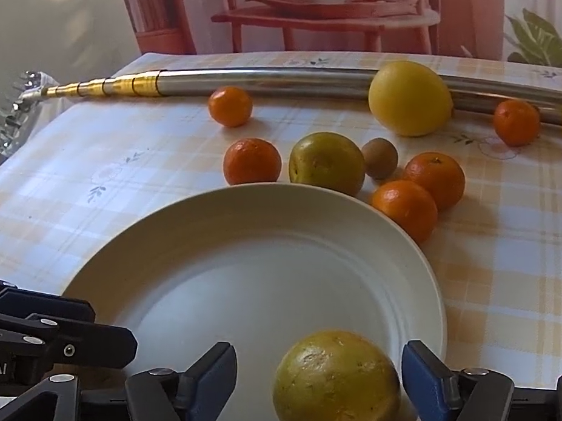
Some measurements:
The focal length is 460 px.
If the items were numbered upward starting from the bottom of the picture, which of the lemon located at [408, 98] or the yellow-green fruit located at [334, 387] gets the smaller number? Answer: the yellow-green fruit
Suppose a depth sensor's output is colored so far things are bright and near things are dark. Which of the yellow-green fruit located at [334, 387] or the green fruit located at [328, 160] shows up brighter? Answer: the green fruit
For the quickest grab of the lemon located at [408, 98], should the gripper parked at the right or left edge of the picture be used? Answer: right
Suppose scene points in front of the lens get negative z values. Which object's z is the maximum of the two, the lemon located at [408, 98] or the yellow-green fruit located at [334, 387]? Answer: the yellow-green fruit
